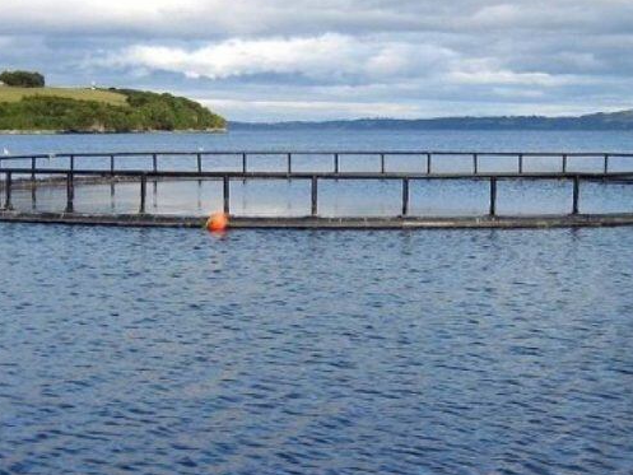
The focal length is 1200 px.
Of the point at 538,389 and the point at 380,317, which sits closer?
the point at 538,389

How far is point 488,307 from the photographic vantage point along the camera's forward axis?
89.5 ft

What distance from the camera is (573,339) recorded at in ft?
75.8

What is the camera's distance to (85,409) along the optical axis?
17366 millimetres

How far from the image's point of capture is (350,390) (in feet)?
61.0

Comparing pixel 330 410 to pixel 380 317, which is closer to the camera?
pixel 330 410

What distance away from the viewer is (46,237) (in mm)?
42554

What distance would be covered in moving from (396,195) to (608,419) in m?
55.4

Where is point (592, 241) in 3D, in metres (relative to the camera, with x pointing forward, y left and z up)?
(41.72, -9.62, -0.13)

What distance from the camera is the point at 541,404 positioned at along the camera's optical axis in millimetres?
17548

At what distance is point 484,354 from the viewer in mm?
21419

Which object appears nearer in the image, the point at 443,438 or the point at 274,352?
the point at 443,438

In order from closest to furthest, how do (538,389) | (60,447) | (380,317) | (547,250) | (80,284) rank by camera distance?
(60,447), (538,389), (380,317), (80,284), (547,250)

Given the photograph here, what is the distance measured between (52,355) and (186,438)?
6.45 m

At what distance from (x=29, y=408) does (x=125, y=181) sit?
201 feet

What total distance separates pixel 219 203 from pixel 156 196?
4.60m

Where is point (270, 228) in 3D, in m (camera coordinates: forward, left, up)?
(43.86, 1.67, 0.32)

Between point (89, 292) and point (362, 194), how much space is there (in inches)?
1710

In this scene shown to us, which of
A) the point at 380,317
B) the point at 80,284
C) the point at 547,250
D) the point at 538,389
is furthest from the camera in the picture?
the point at 547,250

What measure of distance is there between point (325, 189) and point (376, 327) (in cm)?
5283

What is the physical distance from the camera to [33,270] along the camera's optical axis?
34.0 metres

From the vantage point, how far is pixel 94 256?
37.5 m

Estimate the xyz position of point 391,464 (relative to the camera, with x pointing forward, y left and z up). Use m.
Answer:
(14.56, -0.91, -2.75)
